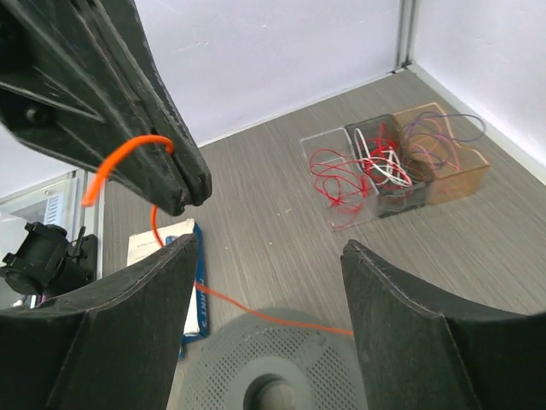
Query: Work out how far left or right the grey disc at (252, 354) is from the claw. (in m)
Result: left 0.021 m
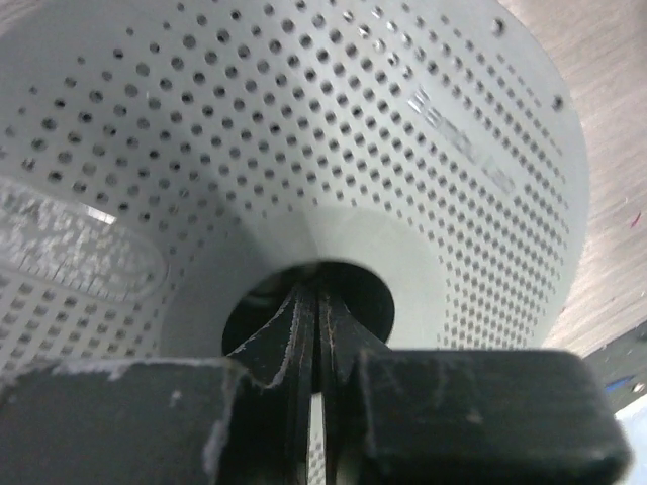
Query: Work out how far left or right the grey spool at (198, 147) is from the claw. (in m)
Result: left 0.024 m
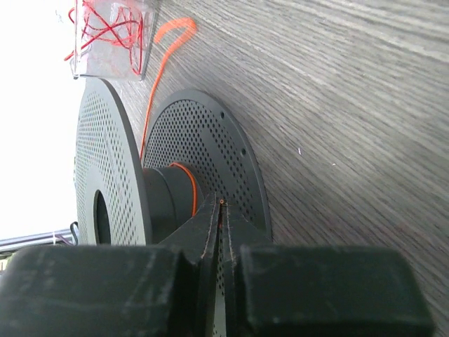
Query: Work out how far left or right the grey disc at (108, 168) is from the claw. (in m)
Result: left 0.054 m
